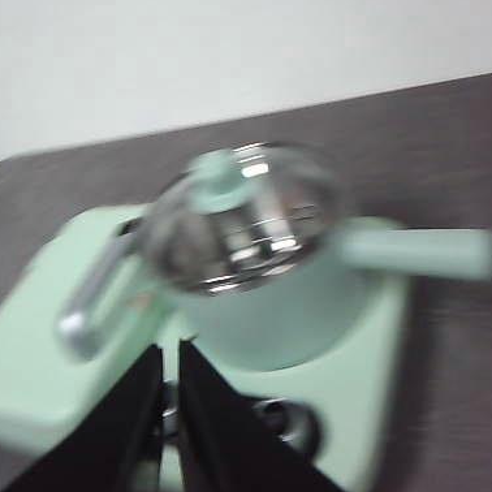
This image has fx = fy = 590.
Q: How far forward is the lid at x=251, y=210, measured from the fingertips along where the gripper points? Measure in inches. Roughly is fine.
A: about 11 inches
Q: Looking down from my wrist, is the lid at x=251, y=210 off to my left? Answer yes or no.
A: no
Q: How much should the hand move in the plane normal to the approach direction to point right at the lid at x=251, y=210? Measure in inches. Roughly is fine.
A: right 2 inches, then down 3 inches
